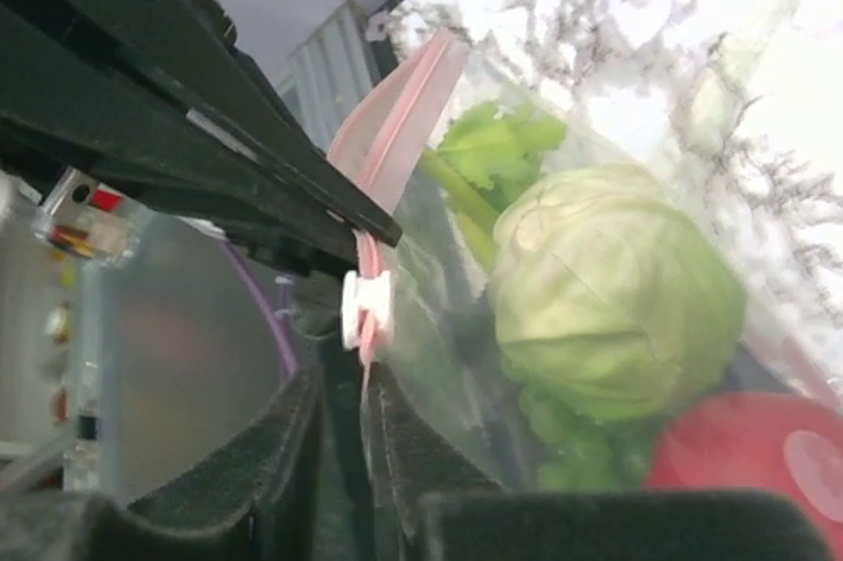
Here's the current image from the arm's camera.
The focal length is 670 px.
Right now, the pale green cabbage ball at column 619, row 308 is 4.4in from the gripper tips.
